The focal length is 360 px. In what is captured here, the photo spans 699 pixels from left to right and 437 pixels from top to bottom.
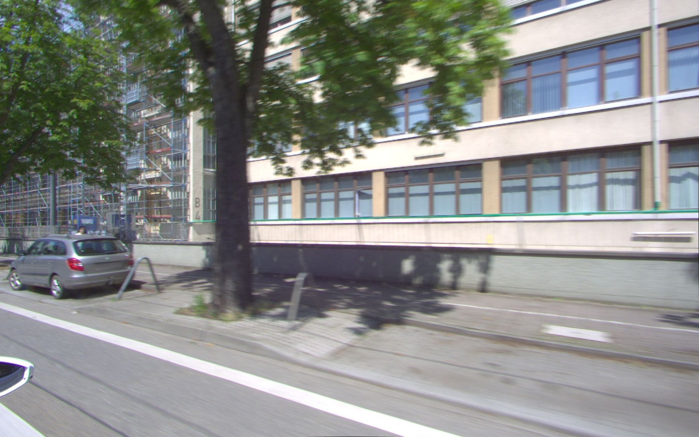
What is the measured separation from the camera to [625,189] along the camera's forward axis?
46.8ft

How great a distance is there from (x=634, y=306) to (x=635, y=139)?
33.5 feet

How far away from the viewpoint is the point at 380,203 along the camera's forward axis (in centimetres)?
1948

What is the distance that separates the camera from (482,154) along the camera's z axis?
54.5 ft

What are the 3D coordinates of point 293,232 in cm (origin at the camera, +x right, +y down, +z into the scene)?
(-352, 45, 2253)

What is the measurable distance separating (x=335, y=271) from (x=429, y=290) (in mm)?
2878

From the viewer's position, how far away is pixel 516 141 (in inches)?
626

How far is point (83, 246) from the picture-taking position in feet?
29.1

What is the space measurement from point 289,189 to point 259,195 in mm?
2492

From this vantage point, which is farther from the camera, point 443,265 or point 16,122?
point 16,122

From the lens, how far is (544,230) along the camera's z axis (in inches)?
600

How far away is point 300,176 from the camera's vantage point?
880 inches

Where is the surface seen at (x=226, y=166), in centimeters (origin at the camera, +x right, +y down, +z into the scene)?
(-214, -97, 618)

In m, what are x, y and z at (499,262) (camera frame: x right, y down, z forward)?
(3.25, 0.77, 7.78)

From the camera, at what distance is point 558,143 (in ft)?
49.3

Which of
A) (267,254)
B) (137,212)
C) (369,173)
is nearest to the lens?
(267,254)

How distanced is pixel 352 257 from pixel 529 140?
10.7 metres

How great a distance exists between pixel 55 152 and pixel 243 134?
1138 centimetres

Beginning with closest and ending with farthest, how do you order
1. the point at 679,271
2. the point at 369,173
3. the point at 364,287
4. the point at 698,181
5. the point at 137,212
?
the point at 679,271 < the point at 364,287 < the point at 698,181 < the point at 369,173 < the point at 137,212

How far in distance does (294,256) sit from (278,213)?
13613 millimetres

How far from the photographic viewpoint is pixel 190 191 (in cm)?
2286

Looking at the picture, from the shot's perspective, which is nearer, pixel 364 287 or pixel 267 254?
pixel 364 287

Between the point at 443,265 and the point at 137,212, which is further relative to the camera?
the point at 137,212
